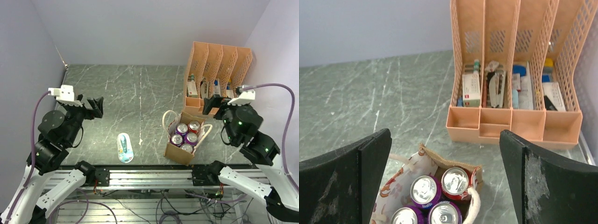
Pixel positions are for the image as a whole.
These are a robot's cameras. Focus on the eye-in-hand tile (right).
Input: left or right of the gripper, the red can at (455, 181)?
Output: right
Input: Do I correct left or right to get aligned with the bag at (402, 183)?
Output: left
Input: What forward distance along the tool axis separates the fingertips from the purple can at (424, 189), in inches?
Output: approx. 1.2 inches
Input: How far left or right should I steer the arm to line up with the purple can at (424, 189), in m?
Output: 0.052 metres left
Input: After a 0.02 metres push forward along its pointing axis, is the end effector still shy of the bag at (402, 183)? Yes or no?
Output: yes
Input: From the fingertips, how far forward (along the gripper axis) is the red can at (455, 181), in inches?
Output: approx. 1.6 inches
